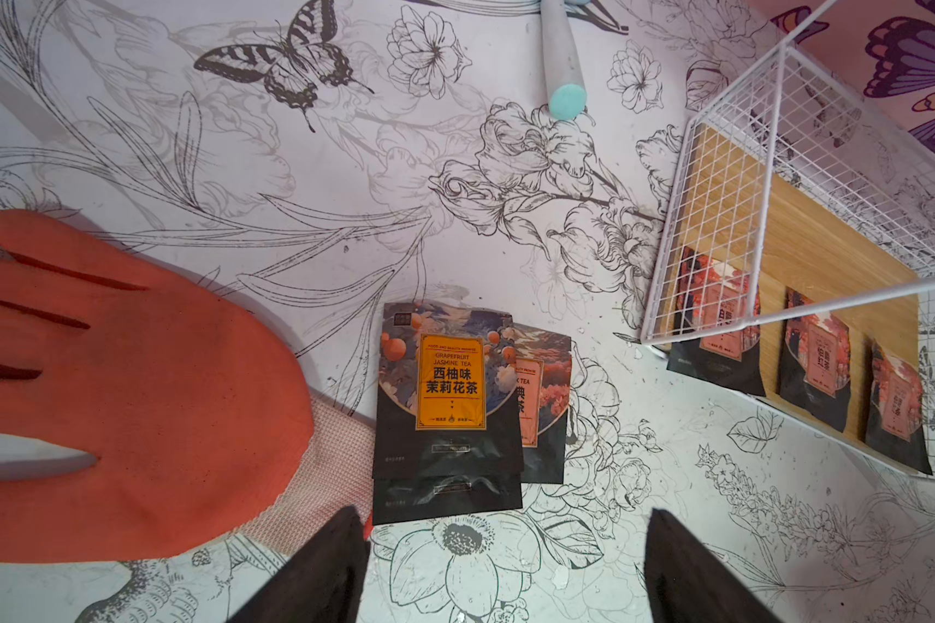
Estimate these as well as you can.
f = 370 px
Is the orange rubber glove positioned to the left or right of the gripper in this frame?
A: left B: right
A
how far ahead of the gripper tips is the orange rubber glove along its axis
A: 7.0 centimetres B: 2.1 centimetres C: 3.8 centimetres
A
